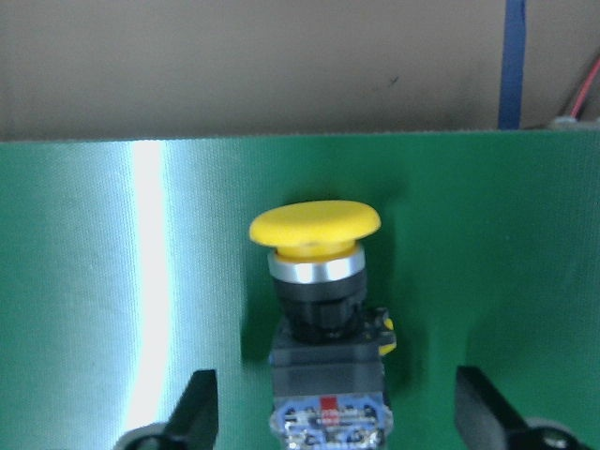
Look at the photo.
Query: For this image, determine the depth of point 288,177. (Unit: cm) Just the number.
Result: 15.1
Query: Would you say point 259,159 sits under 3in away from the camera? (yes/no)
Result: No.
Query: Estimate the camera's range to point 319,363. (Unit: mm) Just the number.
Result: 135
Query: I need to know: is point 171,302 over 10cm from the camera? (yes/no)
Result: Yes.
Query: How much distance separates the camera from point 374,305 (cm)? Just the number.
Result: 15.5
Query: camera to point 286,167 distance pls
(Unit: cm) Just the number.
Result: 15.0
